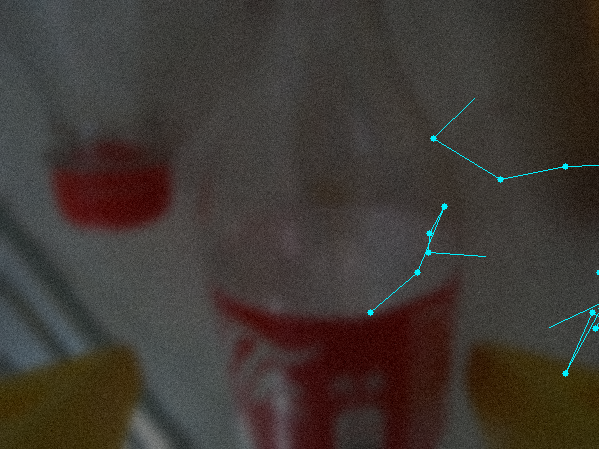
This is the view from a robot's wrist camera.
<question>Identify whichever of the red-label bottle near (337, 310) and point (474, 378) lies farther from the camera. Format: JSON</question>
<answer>{"value": "point (474, 378)"}</answer>
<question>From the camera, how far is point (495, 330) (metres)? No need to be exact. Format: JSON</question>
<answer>{"value_m": 0.13}</answer>
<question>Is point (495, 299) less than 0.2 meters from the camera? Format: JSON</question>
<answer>{"value": true}</answer>
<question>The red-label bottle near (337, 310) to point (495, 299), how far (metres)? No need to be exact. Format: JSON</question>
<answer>{"value_m": 0.09}</answer>
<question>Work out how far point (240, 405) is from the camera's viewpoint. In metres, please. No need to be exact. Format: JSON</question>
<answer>{"value_m": 0.09}</answer>
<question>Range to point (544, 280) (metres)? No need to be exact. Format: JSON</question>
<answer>{"value_m": 0.12}</answer>
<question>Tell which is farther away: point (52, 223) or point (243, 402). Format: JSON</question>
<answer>{"value": "point (52, 223)"}</answer>
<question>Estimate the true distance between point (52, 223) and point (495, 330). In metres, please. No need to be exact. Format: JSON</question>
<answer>{"value_m": 0.17}</answer>
